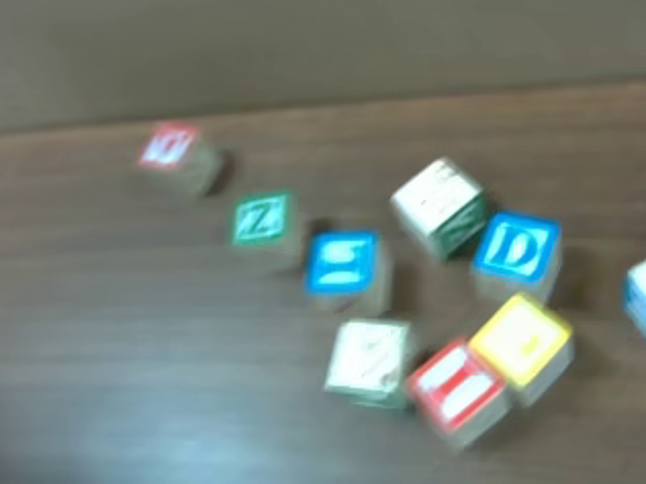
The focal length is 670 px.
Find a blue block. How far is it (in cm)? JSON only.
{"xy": [340, 272], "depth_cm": 31.0}
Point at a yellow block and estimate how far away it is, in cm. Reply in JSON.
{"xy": [522, 335], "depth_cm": 26.9}
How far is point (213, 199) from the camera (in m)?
0.400
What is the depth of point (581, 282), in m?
0.304
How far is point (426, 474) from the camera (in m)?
0.287
